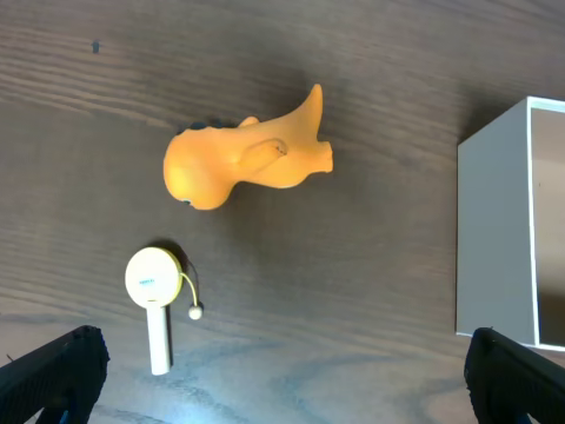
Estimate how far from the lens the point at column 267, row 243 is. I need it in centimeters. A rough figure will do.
Its depth is about 35 cm.
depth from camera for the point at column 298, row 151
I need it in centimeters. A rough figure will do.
About 31 cm.
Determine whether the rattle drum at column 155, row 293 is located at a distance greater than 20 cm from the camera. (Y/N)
Y
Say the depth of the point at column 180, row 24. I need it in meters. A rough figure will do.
It's roughly 0.39 m from the lens.
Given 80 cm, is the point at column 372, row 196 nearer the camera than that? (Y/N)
Y
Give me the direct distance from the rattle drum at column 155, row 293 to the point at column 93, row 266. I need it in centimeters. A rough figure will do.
7 cm
